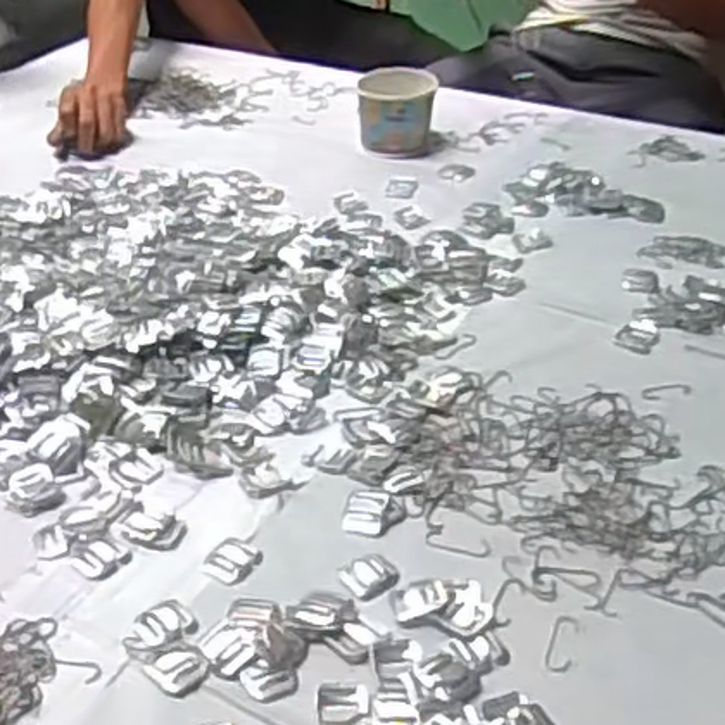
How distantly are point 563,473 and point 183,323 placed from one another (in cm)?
33.5

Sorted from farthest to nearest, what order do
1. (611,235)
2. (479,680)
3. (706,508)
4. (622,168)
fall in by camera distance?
(622,168) → (611,235) → (706,508) → (479,680)

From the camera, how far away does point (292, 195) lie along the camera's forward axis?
1.145m

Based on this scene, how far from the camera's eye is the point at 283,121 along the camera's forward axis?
1.345 m

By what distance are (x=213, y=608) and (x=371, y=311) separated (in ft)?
1.186

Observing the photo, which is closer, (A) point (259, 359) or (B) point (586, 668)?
(B) point (586, 668)

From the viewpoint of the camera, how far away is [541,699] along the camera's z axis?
1.948 ft

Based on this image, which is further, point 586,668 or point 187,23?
point 187,23

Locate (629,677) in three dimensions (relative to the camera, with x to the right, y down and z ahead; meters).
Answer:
(0.156, 0.185, 0.611)

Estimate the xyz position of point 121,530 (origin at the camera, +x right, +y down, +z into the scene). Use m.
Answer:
(-0.167, 0.117, 0.701)

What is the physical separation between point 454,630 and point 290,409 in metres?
0.249

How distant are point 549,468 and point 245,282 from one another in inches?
12.47

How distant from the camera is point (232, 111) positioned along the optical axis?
54.13 inches

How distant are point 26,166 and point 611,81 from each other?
2.706 feet

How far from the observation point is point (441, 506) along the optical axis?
28.64 inches

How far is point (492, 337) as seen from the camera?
2.981 ft

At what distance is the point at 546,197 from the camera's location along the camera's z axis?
1.133 metres

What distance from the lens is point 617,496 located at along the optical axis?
0.740m

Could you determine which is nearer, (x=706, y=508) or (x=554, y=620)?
(x=554, y=620)

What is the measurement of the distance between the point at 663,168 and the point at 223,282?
0.562 metres

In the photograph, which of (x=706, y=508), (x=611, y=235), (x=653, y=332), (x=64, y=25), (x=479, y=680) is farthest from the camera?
(x=64, y=25)

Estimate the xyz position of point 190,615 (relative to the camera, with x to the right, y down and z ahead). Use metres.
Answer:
(-0.109, 0.160, 0.640)

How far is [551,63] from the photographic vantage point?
1.541 metres
